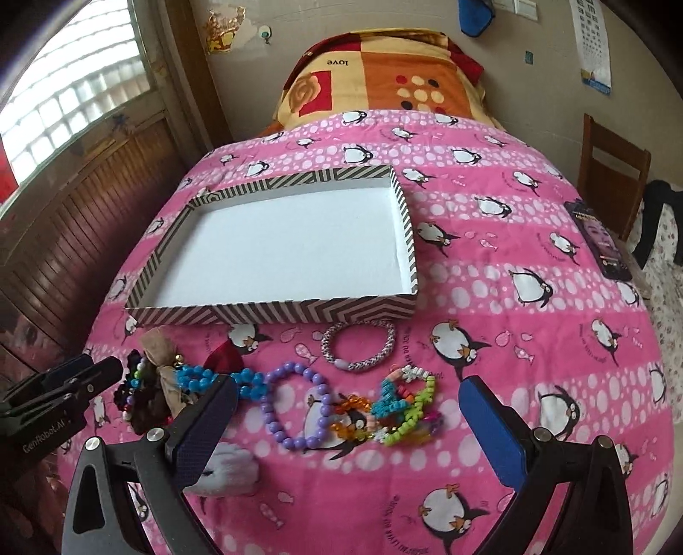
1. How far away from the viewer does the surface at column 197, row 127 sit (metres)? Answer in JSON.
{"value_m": 0.608}
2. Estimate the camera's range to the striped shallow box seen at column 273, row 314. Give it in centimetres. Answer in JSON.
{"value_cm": 21.9}
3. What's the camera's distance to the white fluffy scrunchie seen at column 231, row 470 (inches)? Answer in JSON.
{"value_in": 5.4}
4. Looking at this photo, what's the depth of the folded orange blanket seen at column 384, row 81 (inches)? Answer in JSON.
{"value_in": 18.1}
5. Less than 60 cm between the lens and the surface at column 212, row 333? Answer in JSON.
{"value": true}
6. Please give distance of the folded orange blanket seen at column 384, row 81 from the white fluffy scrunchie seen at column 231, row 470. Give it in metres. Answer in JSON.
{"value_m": 0.737}
